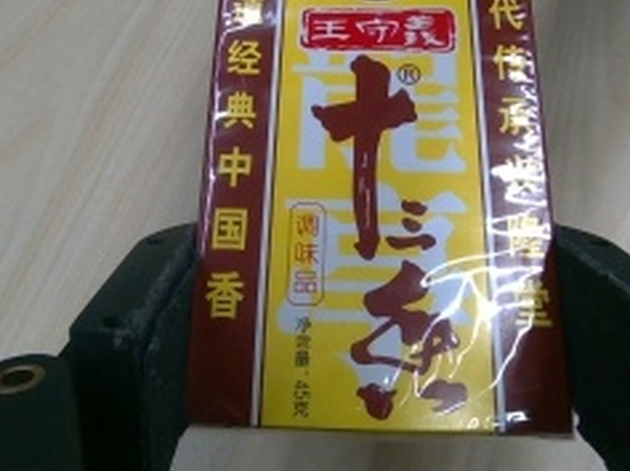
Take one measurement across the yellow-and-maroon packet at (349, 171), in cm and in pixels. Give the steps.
Real span ≈ 5.0 cm
Edge pixels: (206, 171), (543, 171)
Span in the image = 543 - 206 = 337 px
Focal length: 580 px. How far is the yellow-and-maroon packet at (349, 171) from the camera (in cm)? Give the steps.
Distance = focal length · real span / span in the image = 580 · 5.0 / 337 = 8.6 cm
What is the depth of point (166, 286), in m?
0.07
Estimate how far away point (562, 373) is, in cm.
7.9
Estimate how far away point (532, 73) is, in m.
0.09
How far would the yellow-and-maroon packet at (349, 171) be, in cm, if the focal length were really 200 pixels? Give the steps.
Distance = focal length · real span / span in the image = 200 · 5.0 / 337 = 3.0 cm
